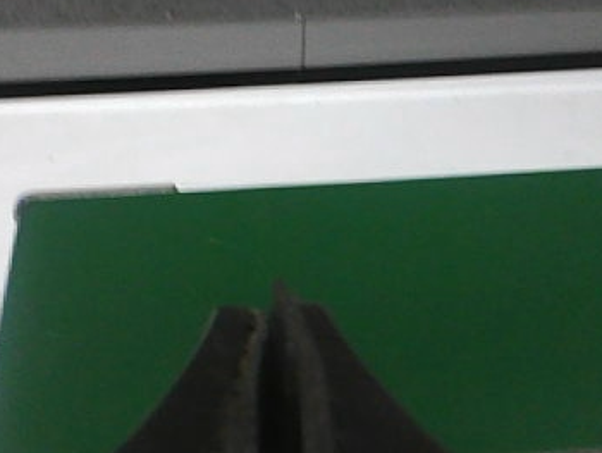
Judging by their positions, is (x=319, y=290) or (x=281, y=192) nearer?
(x=319, y=290)

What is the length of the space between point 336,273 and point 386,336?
39 mm

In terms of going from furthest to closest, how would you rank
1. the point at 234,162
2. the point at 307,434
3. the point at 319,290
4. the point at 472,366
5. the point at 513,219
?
1. the point at 234,162
2. the point at 513,219
3. the point at 319,290
4. the point at 472,366
5. the point at 307,434

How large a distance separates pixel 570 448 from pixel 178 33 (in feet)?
1.177

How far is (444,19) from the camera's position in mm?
573

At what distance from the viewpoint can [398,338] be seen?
1.180ft

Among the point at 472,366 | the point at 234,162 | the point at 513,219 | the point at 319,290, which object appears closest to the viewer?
the point at 472,366

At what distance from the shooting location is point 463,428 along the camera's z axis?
13.09 inches

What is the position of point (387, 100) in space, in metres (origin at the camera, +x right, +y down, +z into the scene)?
(0.060, -0.086, 0.577)

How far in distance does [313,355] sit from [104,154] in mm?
454

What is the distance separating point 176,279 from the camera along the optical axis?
37.8 cm

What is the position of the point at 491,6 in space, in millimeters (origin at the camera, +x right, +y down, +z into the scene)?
(128, -149, 569)

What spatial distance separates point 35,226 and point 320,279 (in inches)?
5.39

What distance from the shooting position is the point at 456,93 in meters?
0.584

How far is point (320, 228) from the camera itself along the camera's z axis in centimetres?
40.1

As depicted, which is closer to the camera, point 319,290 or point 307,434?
point 307,434

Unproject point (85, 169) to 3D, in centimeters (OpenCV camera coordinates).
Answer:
(-13.6, -3.6, 52.5)

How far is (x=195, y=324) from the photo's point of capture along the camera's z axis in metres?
0.362

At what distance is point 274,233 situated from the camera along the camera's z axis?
398 millimetres

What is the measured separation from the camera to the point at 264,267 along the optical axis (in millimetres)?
384

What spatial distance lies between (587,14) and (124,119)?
325 mm

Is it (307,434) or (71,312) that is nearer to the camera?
(307,434)

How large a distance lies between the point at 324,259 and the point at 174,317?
73 millimetres
